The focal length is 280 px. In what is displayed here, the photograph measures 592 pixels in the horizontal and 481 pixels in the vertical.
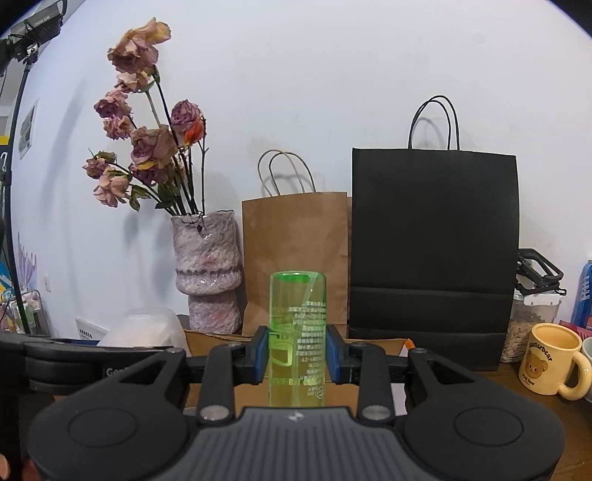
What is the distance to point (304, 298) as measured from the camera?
0.421 ft

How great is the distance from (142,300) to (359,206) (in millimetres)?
684

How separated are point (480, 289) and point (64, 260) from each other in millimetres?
1415

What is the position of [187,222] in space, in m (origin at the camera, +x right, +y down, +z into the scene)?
(-0.191, -0.078, 0.447)

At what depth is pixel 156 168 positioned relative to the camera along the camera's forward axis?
375 mm

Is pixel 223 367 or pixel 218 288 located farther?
pixel 218 288

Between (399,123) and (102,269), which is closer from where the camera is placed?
(399,123)

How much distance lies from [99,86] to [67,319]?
1084mm

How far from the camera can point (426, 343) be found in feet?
1.21

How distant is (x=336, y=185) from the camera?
483 millimetres

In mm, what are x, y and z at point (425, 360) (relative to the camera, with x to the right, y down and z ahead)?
(43, 31, 82)

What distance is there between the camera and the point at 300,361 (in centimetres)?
12.2

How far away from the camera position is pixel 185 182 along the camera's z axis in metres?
0.48

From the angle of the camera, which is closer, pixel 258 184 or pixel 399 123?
pixel 399 123

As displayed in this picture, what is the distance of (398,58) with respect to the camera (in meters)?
0.39

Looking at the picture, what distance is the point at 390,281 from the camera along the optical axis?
14.81 inches

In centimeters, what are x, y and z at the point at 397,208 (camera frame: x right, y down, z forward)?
(13.9, -8.1, 35.8)

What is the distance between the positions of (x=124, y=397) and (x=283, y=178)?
1.653 feet

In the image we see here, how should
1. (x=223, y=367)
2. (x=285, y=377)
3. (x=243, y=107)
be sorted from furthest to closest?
(x=243, y=107) → (x=285, y=377) → (x=223, y=367)

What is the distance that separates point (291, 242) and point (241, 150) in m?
0.23

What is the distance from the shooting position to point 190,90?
537 millimetres

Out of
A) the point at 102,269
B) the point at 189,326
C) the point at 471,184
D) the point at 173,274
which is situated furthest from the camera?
the point at 102,269

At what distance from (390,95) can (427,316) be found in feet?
1.28
